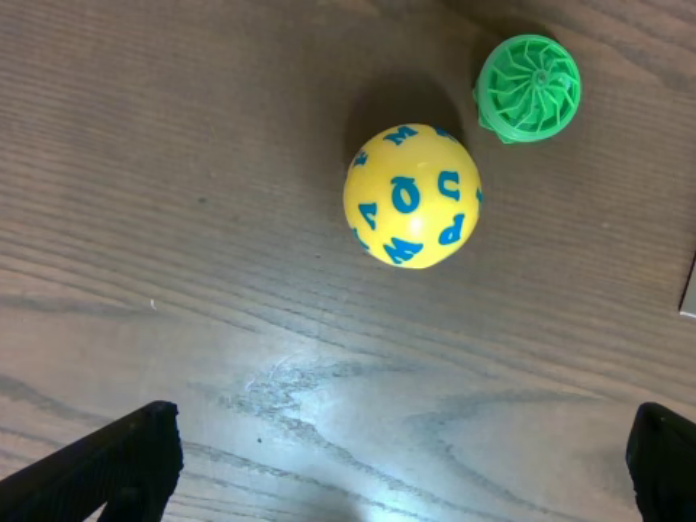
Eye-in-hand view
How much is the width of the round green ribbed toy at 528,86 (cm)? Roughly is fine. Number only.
5
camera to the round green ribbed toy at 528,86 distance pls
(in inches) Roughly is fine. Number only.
9
